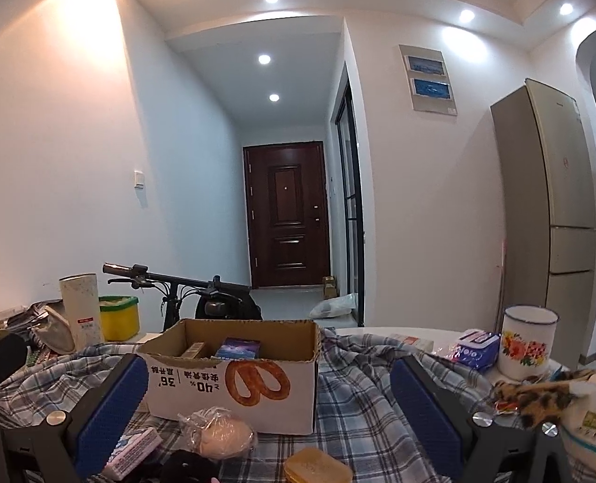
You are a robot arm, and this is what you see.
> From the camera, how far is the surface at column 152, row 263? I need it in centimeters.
149.1 cm
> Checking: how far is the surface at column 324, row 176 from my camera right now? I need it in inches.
166.8 in
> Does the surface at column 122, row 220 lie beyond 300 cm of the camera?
nope
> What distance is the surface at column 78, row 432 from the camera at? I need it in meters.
0.049 m
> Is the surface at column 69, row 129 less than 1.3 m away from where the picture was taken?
yep
